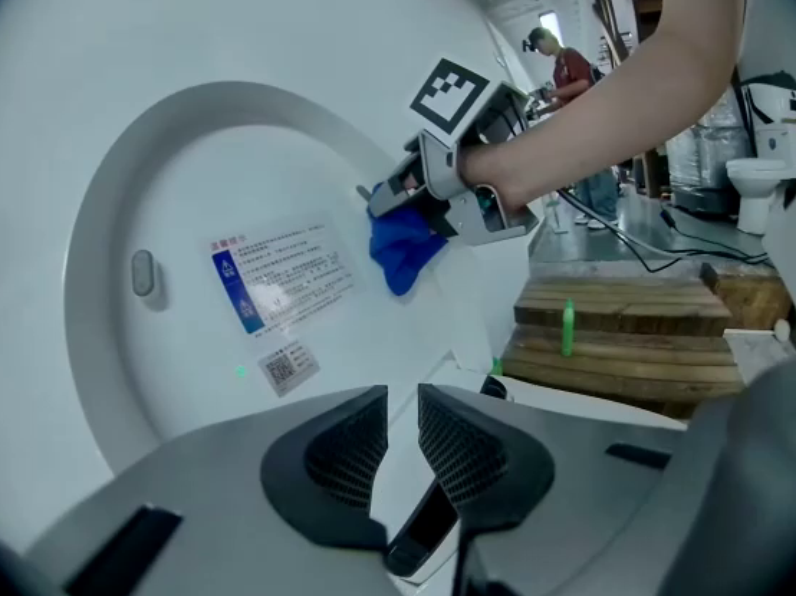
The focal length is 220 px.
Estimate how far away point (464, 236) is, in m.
0.194
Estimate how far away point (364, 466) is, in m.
0.082
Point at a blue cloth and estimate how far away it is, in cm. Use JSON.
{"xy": [403, 241], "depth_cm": 26.2}
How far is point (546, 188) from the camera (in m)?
0.164
